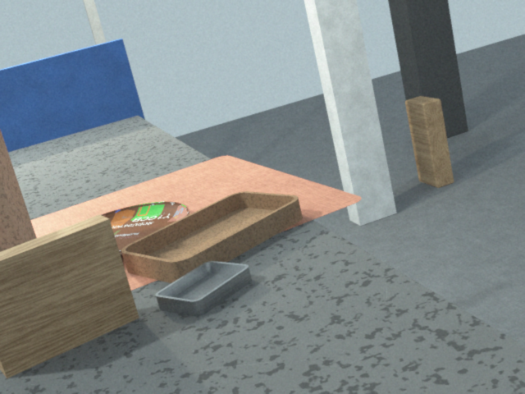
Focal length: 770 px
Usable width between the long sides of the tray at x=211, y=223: 0.089m
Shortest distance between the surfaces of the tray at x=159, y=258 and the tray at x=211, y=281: 0.005m
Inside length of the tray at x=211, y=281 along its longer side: 0.061m
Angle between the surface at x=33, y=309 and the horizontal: 90°
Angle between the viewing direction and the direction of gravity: 73°
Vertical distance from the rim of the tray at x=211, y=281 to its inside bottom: 0.010m
